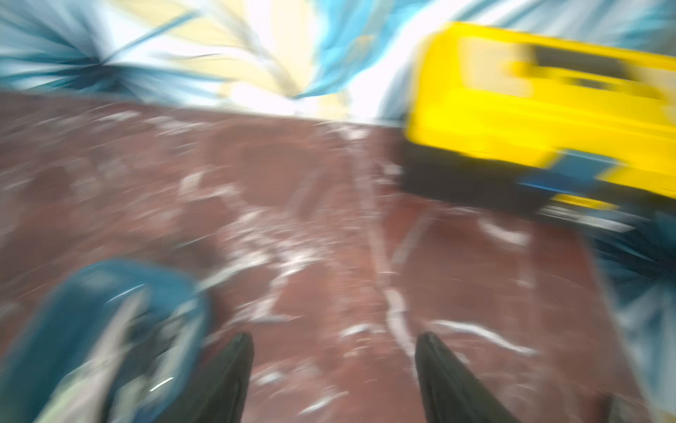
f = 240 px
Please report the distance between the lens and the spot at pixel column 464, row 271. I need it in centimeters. It's about 34.8 centimeters away.
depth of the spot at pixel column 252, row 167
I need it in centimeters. Around 41.4 centimeters.
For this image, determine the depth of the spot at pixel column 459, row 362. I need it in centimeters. Depth: 7.5 centimeters.
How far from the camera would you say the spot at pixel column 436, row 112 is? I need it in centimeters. 25.8 centimeters or so.
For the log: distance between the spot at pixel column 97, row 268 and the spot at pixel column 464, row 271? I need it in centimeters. It's about 47.5 centimeters.
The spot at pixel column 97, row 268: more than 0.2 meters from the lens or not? yes
